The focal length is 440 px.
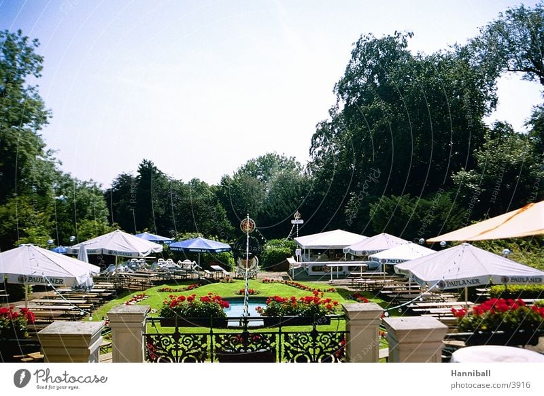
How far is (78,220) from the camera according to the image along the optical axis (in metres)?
17.6

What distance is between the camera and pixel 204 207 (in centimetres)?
2284

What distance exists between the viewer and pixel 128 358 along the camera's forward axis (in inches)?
203

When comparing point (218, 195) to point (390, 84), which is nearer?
point (390, 84)

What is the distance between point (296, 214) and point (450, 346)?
16.2 metres

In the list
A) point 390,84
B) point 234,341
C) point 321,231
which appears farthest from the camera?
point 321,231

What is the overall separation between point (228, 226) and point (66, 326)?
18.5 metres

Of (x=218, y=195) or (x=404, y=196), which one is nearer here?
(x=404, y=196)

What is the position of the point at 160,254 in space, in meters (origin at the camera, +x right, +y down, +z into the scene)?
(-5.43, 2.74, 21.64)

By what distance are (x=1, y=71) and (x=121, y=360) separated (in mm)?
5609

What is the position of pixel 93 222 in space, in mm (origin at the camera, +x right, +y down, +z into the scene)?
(-7146, 994, 17734)

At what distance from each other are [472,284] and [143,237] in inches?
590

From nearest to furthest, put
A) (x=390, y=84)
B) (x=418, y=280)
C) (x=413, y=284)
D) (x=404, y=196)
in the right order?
(x=418, y=280), (x=413, y=284), (x=404, y=196), (x=390, y=84)

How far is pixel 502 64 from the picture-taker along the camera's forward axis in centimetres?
876

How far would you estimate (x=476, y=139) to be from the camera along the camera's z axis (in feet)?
50.0

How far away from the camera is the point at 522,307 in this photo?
6.09 m

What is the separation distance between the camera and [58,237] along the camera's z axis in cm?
1595

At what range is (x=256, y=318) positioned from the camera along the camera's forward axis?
20.6 feet

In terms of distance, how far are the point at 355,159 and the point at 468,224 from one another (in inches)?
380

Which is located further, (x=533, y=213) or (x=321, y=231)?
(x=321, y=231)

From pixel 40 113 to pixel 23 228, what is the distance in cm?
478

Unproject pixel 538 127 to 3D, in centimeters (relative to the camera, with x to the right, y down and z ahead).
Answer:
(545, -144, 905)

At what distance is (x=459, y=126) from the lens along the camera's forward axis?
15594mm
